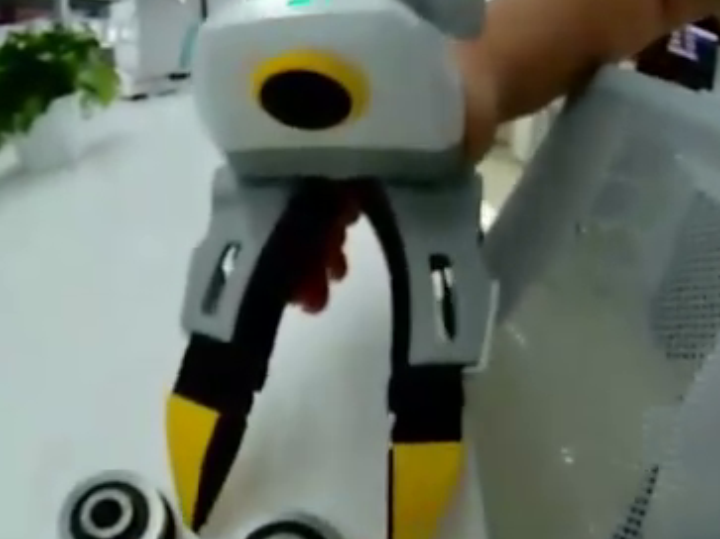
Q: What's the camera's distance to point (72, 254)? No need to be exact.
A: 12 inches
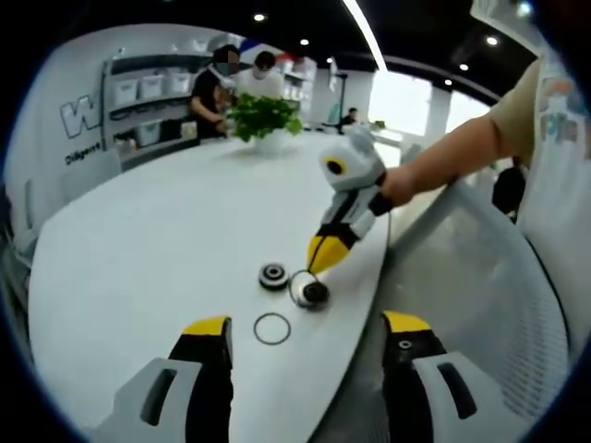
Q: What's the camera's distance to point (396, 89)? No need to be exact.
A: 144 inches
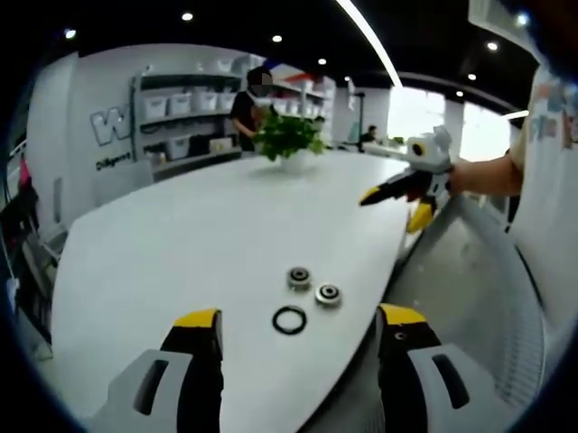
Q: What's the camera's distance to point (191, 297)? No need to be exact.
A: 11 inches
